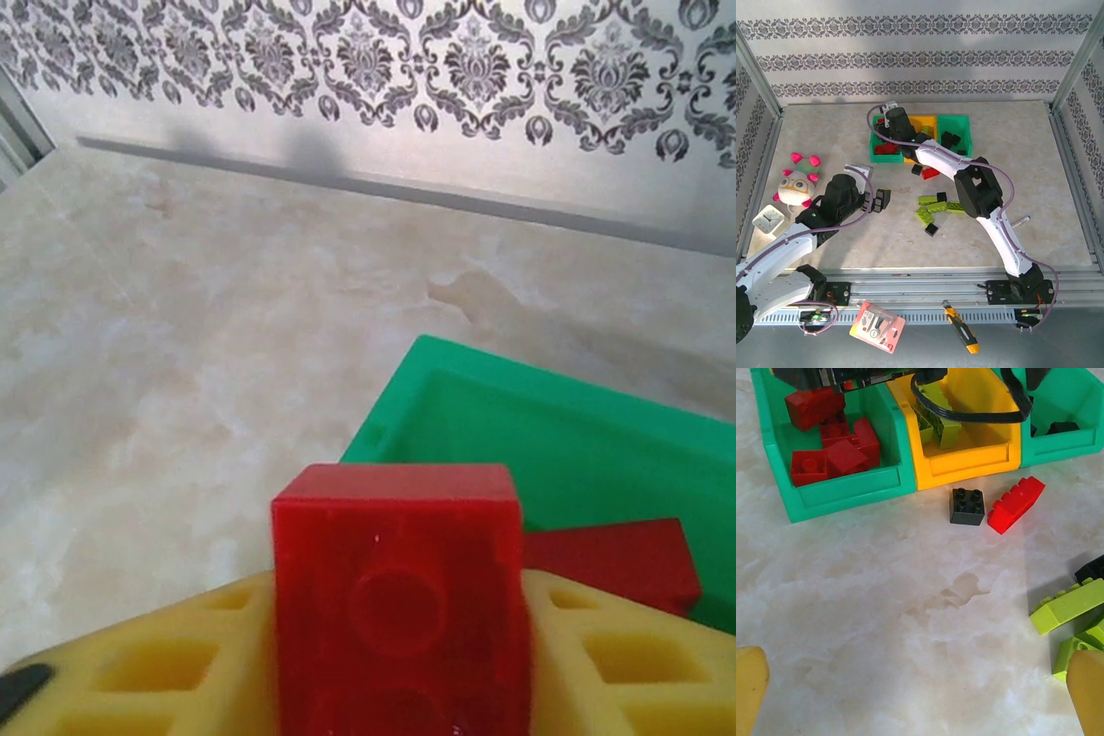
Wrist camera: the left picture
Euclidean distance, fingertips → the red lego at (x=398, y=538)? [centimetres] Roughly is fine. Around 2 cm to the red lego at (x=398, y=538).
